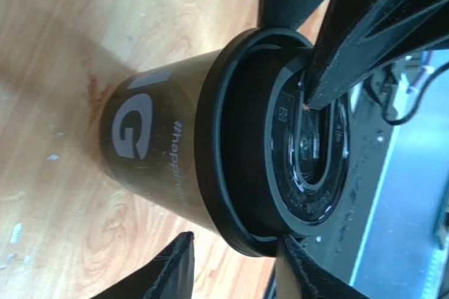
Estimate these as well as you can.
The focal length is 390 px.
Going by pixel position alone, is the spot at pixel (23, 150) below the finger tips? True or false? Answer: False
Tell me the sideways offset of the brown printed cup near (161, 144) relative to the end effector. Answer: 27 mm left
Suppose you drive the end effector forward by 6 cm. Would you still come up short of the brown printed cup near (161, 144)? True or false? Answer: False
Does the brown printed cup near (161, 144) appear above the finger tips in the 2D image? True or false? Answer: True
